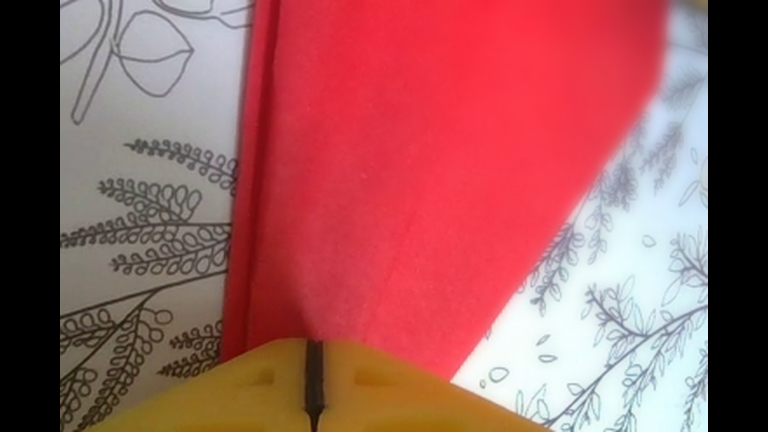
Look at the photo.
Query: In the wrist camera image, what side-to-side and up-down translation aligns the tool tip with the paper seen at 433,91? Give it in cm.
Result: 2 cm to the right; 3 cm up
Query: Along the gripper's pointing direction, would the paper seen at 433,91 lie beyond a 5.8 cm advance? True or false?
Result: False
